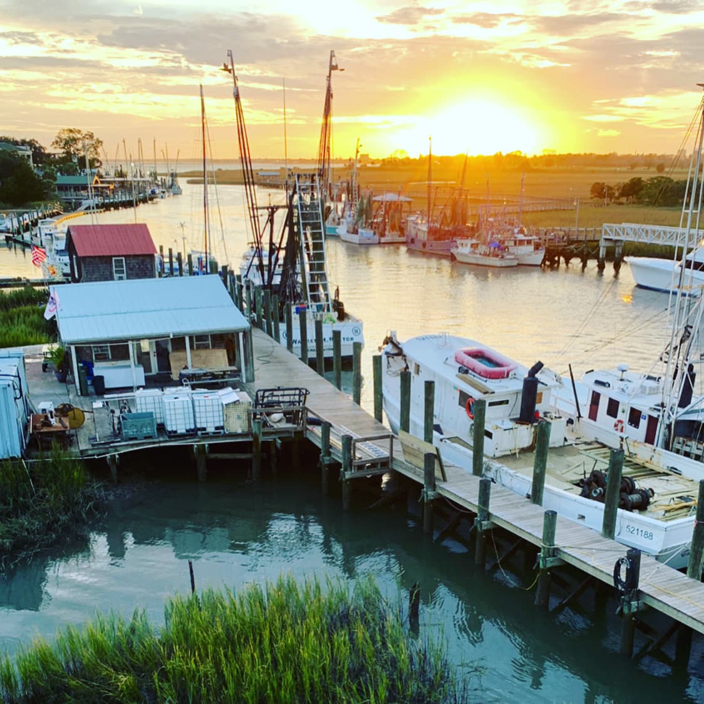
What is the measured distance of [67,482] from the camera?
18062mm

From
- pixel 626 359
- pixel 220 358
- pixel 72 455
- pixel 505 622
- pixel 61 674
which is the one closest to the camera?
pixel 61 674

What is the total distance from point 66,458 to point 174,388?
12.5ft

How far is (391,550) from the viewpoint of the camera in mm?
17672

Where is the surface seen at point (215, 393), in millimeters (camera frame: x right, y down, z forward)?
(-4086, 1225, 20766)

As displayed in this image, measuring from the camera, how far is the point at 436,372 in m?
20.9

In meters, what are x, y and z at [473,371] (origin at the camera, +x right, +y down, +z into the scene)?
(3.52, 0.55, 20.17)

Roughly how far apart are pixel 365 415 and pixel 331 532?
4.62 m

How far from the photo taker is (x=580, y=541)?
14.8 m

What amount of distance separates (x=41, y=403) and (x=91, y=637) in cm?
1104

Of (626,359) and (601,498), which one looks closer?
(601,498)

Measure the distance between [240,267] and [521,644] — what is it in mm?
38966

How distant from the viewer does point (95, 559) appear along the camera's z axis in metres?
17.0

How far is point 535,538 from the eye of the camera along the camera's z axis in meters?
14.9

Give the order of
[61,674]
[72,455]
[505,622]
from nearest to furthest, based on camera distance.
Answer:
[61,674]
[505,622]
[72,455]

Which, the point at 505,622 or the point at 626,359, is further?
the point at 626,359

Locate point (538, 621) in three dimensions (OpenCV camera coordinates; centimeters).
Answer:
(400, 576, 1488)

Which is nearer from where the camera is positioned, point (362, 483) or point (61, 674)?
point (61, 674)

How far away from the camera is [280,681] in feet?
34.8

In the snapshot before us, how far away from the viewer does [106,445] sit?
1920 centimetres

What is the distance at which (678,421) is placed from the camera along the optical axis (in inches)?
743

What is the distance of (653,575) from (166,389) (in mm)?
13982

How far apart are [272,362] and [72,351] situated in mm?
7867
